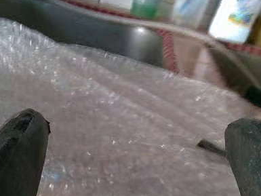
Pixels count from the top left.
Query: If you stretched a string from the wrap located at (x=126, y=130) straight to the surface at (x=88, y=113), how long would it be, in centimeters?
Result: It's about 3.2 cm.
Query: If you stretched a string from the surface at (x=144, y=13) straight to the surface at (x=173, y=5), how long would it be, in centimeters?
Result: It's about 9.1 cm.
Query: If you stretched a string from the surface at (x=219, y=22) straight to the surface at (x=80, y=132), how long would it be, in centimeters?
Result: It's about 52.1 cm.
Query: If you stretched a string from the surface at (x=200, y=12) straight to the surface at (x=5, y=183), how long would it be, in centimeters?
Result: It's about 60.8 cm.
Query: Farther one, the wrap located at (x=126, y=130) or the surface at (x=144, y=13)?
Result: The surface at (x=144, y=13) is more distant.
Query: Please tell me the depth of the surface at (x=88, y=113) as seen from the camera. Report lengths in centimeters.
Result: Looks like 20.4 cm.
